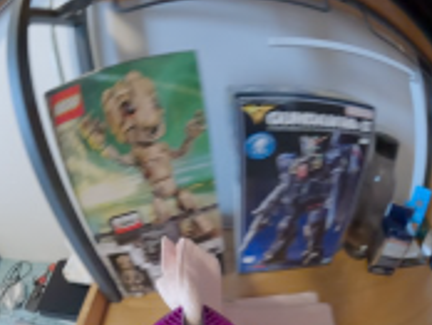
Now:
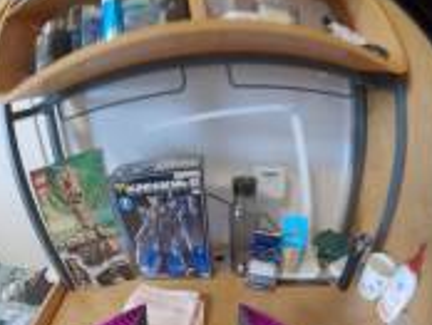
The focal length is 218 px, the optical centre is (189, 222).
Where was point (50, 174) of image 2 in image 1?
[91, 92]
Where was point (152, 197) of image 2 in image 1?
[310, 138]
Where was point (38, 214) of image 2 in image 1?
[58, 175]
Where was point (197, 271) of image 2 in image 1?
[319, 257]
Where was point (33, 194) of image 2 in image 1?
[50, 137]
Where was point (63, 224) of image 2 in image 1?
[110, 190]
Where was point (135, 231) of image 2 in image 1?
[260, 198]
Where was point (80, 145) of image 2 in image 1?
hidden
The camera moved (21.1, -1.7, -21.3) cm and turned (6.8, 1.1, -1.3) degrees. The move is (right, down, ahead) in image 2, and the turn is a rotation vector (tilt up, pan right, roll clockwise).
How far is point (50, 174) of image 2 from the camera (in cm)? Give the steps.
Same point in image 1: (91, 92)
Lens distortion: too large to triangulate
Depth ~ 42.6 cm
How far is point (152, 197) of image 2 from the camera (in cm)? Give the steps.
Same point in image 1: (310, 138)
Lens distortion: too large to triangulate
Depth ~ 43.5 cm
